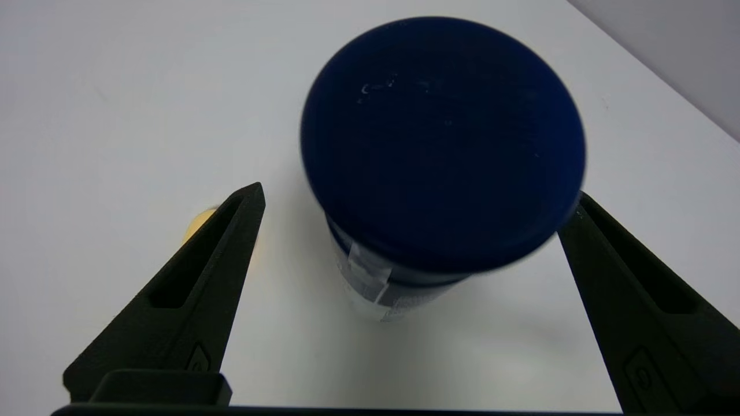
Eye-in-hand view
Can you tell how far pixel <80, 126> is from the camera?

about 27 cm

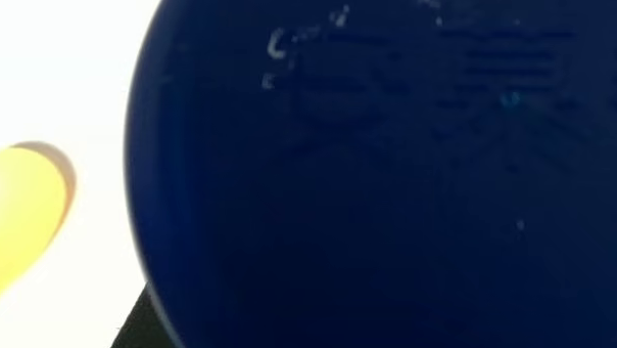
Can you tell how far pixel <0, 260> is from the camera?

about 28 cm

